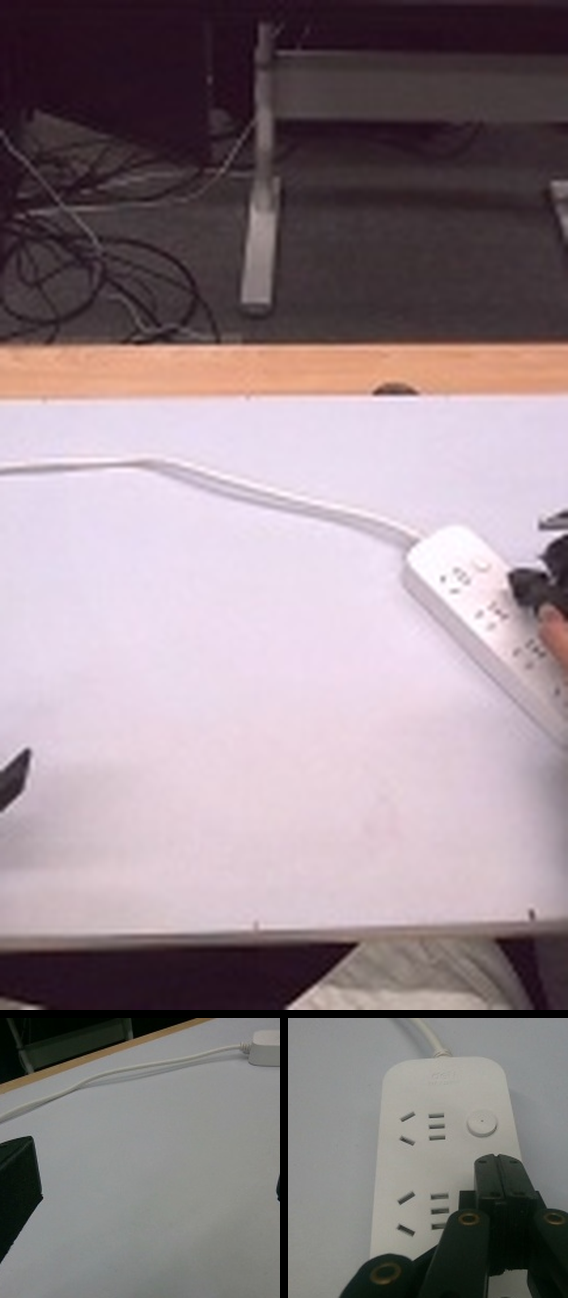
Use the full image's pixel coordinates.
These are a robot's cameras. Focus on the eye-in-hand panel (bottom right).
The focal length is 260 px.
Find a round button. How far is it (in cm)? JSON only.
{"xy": [481, 1124], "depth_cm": 12.4}
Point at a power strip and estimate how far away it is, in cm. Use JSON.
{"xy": [446, 1155], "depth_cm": 11.9}
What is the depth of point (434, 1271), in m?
0.054
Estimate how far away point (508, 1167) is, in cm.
8.8
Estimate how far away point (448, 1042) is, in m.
0.193
